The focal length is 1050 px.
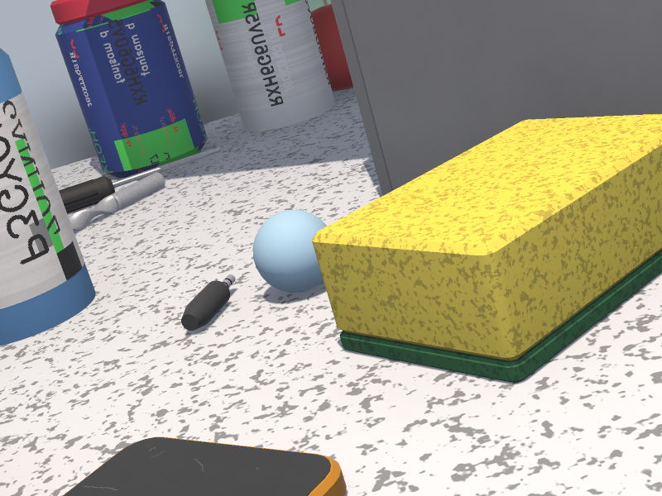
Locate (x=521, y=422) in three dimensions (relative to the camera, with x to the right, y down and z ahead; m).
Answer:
(0.047, 0.043, 0.259)

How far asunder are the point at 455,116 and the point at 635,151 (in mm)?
114

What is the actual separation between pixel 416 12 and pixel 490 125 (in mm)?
52

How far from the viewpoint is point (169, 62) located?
0.673 m

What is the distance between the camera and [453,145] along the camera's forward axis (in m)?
0.419

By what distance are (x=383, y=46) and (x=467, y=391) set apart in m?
0.181

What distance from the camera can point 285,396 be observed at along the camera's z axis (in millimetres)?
310

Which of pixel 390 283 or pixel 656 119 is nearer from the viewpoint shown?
pixel 390 283

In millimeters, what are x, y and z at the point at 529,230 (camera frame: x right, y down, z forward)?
(52, -5, 276)

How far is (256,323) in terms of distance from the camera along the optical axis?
373mm

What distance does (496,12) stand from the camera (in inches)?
15.22

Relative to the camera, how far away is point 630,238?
307mm

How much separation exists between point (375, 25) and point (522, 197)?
145 mm

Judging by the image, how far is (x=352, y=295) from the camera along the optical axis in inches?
12.37

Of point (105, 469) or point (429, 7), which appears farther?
point (429, 7)

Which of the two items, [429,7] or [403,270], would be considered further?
[429,7]

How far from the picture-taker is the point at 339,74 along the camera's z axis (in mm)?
752
